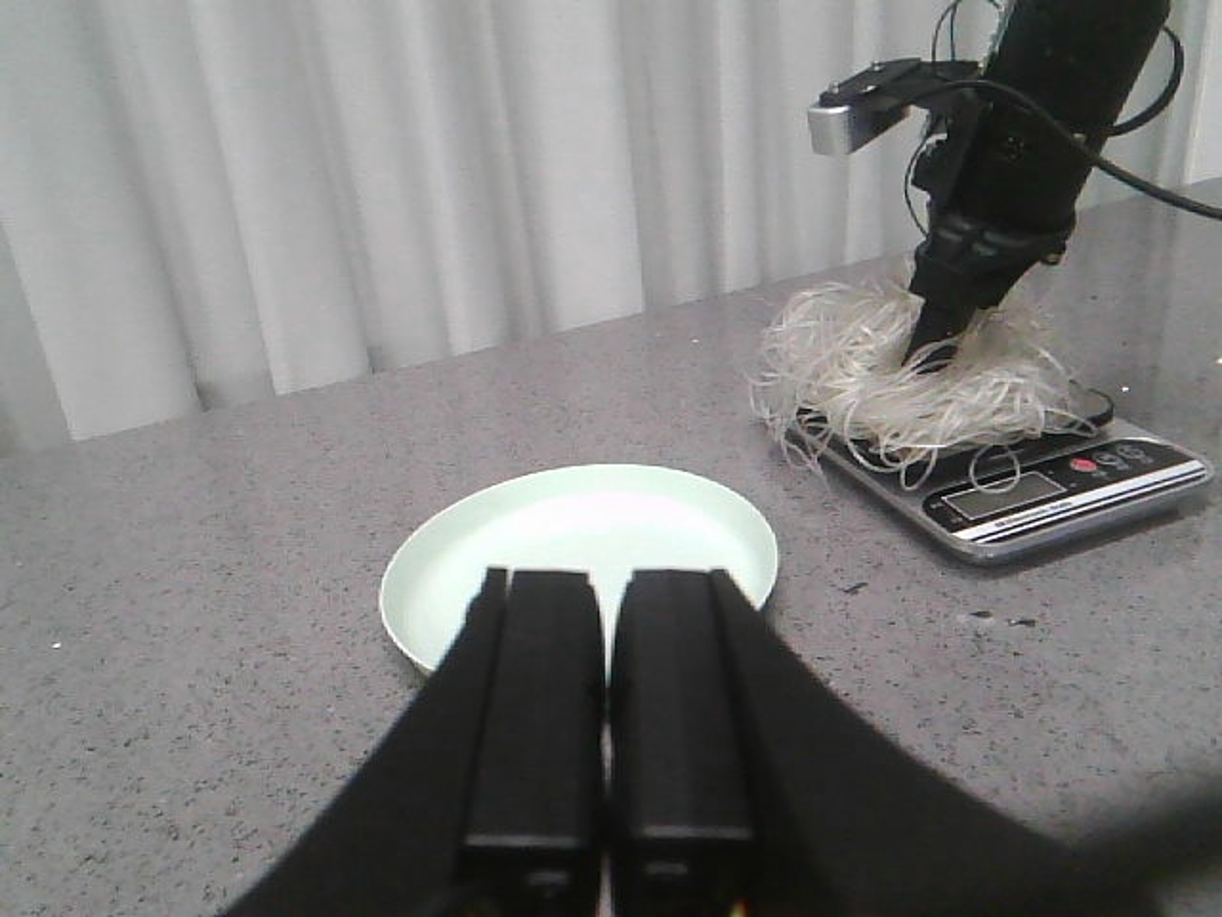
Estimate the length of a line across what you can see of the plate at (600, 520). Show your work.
Actual span ≈ 18.4 cm
Edge pixels: (381, 579), (775, 545)
Span in pixels = √((775 − 381)² + (579 − 545)²) = 395 px
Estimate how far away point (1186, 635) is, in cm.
37.7
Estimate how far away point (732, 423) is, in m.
0.601
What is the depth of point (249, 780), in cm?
35.9
